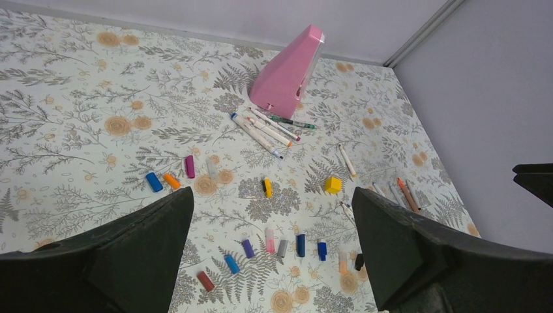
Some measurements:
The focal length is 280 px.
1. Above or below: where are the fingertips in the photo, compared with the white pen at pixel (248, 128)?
The fingertips appear below the white pen at pixel (248, 128) in the photo.
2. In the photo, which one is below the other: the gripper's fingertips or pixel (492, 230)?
Pixel (492, 230) appears below the gripper's fingertips in the photo.
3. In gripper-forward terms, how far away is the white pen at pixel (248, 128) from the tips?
Approx. 34.4 centimetres.
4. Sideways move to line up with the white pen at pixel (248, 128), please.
I'd say 5.9 centimetres left.
